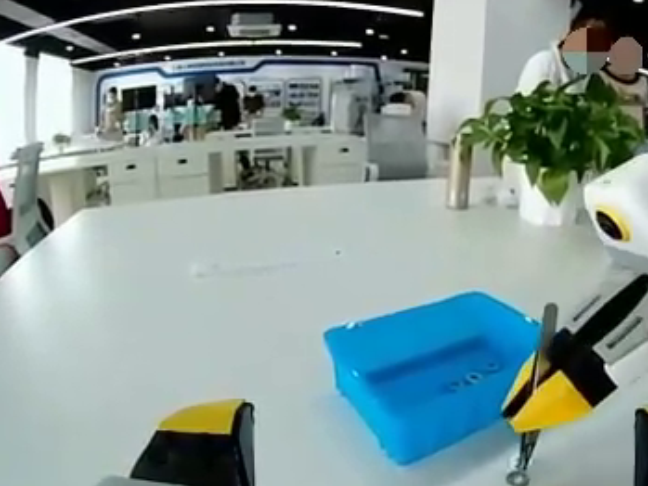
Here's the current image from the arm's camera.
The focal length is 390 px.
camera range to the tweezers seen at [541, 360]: 20.2 cm
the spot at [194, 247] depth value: 69.4 cm
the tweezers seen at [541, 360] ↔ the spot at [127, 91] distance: 536.8 cm
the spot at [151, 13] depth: 422.3 cm
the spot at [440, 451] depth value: 24.6 cm
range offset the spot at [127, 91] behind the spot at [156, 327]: 393.0 cm
